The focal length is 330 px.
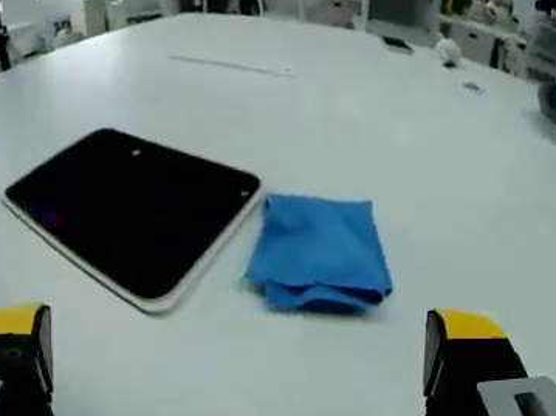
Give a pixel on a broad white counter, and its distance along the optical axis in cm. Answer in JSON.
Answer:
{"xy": [358, 160], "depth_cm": 35.4}

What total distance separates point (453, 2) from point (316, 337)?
3635 millimetres

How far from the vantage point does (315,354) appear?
0.187 m

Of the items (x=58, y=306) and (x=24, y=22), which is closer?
(x=58, y=306)

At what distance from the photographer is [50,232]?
0.224 m

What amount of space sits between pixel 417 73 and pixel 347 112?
0.343m

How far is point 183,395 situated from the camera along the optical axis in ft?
0.518

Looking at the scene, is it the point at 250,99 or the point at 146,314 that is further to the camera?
the point at 250,99

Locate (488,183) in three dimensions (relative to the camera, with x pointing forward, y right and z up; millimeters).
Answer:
(342, 261, 20)

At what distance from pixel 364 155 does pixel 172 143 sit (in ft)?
0.723

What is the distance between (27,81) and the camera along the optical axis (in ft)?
1.712

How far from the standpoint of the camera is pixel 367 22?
1.642m

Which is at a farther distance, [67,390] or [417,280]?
[417,280]

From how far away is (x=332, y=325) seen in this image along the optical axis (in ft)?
0.669

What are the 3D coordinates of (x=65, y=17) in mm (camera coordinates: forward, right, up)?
(3930, -3477, 3155)

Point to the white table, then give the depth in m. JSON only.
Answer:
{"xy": [358, 407], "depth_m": 0.161}

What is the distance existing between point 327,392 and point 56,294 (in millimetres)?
191

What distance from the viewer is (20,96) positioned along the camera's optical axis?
17.89 inches

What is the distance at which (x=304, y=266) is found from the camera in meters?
0.218
